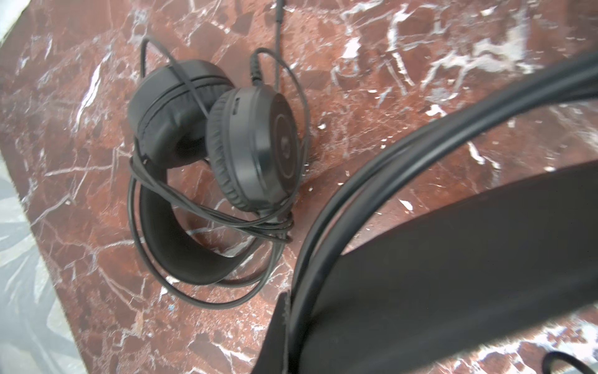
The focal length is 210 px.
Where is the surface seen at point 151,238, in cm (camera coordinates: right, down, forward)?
(-15.8, 5.3, 22.7)

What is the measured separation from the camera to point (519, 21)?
18.3 centimetres

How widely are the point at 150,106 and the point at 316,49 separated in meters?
0.17

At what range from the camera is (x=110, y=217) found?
30.5cm

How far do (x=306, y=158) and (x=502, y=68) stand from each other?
0.630 ft

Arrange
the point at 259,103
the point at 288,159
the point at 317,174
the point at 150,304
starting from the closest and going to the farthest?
the point at 259,103, the point at 288,159, the point at 317,174, the point at 150,304

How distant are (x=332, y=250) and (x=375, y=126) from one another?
178mm

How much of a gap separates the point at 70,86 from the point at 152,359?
0.39m

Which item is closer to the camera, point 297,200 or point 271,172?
point 271,172

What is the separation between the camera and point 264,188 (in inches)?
6.04

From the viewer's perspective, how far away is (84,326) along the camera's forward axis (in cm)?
32.5

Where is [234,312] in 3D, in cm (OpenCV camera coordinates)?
(-7.9, 14.7, 26.0)

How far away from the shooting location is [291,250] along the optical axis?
239mm

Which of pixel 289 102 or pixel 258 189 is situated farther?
pixel 289 102

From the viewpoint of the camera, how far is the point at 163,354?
11.36 inches

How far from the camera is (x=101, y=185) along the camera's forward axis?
0.31m

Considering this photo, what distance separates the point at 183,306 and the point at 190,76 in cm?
26.5

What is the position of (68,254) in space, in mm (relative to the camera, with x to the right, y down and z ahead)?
(-360, 100, 328)

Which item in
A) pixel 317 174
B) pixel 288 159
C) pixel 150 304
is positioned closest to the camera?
pixel 288 159

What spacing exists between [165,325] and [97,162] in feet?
0.79

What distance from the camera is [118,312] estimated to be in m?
0.31

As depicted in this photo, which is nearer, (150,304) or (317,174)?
(317,174)

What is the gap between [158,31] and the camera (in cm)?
27.5
